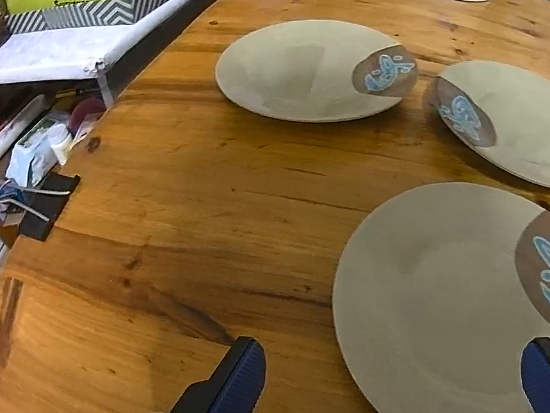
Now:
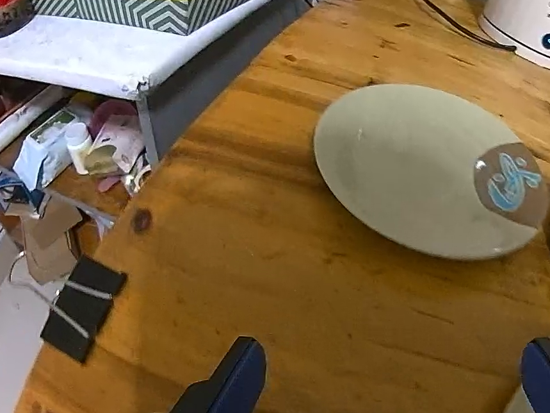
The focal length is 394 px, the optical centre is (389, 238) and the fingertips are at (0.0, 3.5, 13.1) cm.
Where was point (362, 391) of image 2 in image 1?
[236, 226]
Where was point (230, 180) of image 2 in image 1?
[157, 108]
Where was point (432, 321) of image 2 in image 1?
[304, 175]
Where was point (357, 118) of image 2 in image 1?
[252, 48]
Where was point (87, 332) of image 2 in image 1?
[49, 218]
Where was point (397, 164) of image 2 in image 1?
[285, 73]
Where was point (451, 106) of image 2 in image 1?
[337, 28]
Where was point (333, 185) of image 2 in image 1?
[229, 94]
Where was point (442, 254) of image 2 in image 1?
[305, 119]
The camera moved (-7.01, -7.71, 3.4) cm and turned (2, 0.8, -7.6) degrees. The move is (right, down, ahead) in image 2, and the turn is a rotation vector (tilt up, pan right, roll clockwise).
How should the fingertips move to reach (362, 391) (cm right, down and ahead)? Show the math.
Match in image 1: (236, 226)
Lens distortion: small
Corrected for the turn = (236, 226) rotated by (-2, -0.8, 7.6) degrees = (232, 219)
Disparity in y = 219 - 391 = -172 px
Pixels from centre = 219 - 238 = -19 px
Depth = (focal length × move down - pixels from centre × move ahead) / disparity = (394 × (-7.71) - (-19) × 3.4) / (-172) = (-3037.74 - (-64.6)) / (-172) = -2973.14 / (-172) = 17.3 cm
Right of the camera ≈ -1.3 cm
Down from the camera ≈ 7.1 cm
Offset = (right, down, depth) - fingertips = (-1.3, 7.1, 17.3) - (0.0, 3.5, 13.1) = (-1.3, 3.6, 4.2) cm
If I closed now, would that point be between the fingertips? no
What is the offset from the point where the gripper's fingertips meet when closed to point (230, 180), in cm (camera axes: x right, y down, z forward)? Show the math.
Match in image 1: (157, 108)
Lens distortion: too large to triangulate
Depth ≈ 21.1 cm
Right of the camera ≈ -9.1 cm
Down from the camera ≈ -3.3 cm
Offset = (right, down, depth) - fingertips = (-9.1, -3.3, 21.1) - (0.0, 3.5, 13.1) = (-9.1, -6.8, 8.0) cm
If I closed now, would that point be between the fingertips? no
